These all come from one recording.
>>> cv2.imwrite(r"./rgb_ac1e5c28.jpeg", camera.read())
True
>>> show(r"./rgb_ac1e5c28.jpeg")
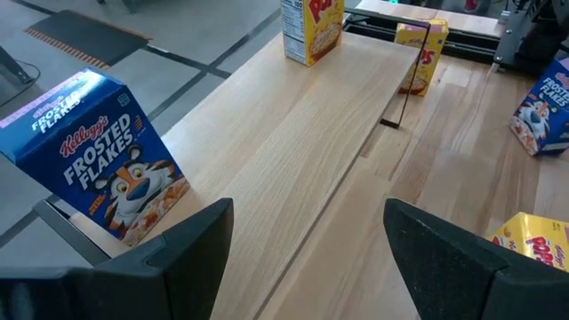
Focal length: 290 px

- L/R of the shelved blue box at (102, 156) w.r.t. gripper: left
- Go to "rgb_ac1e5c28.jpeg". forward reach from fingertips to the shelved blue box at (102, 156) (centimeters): 7.9
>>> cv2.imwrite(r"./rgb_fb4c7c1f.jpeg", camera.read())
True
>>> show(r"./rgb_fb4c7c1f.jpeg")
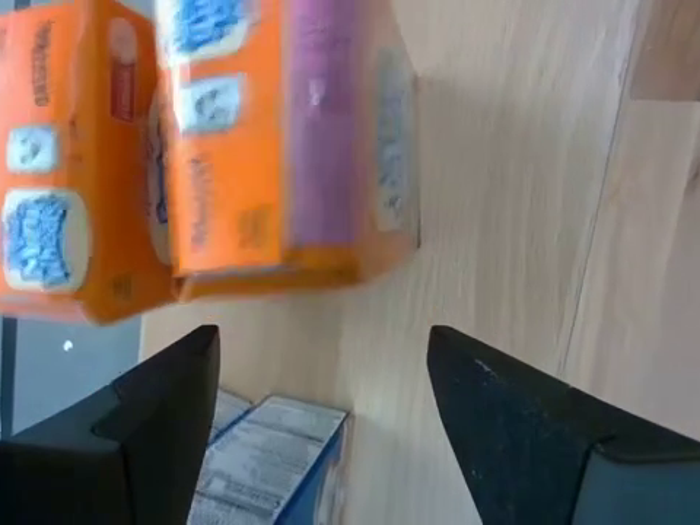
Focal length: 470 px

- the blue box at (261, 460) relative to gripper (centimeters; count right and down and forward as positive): [-1.9, +6.5, +3.6]
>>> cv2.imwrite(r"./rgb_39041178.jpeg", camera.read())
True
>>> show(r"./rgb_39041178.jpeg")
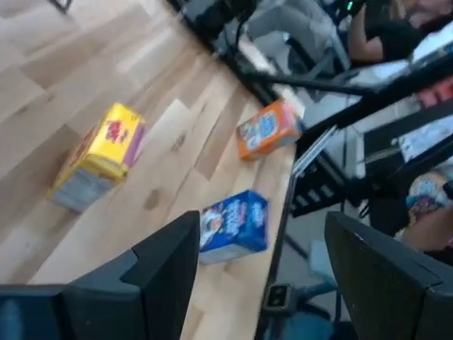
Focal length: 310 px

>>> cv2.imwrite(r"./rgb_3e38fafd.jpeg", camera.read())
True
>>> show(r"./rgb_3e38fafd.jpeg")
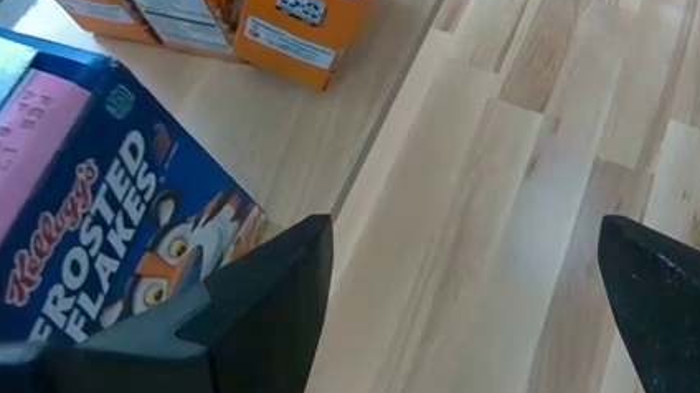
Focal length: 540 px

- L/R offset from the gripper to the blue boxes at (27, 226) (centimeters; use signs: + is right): -9.0
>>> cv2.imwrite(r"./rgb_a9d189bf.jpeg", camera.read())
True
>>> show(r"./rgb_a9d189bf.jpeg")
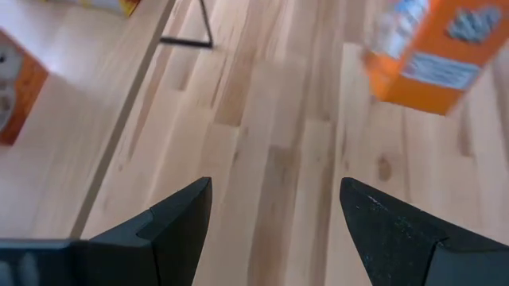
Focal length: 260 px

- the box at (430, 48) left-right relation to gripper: right
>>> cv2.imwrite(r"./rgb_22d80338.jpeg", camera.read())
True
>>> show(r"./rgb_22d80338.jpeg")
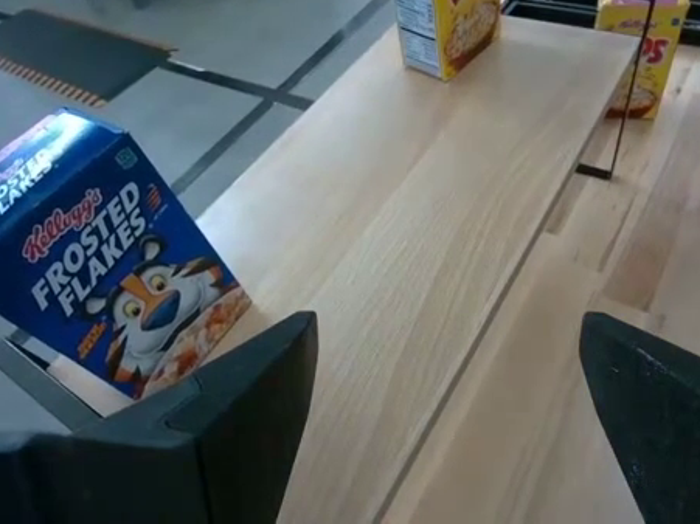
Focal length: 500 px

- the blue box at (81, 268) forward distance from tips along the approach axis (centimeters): 7.4
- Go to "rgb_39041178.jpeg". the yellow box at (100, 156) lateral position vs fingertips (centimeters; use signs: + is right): -13.6
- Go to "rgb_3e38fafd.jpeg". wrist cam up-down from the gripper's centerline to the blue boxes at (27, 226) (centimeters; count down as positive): -0.4
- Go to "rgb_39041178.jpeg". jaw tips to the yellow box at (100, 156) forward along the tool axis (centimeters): 16.7
